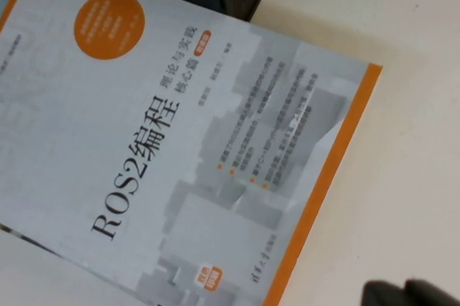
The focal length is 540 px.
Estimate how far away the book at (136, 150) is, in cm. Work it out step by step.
True size ≈ 19.6 cm
Edges: (85, 268), (199, 8)
Apparent size = √((199 − 85)² + (268 − 8)²) = 284 px
Depth = focal length × true size ÷ apparent size = 540 × 19.6 ÷ 284 = 37.3 cm
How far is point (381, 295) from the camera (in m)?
0.107
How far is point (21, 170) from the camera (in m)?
0.381
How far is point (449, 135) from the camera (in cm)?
37.3
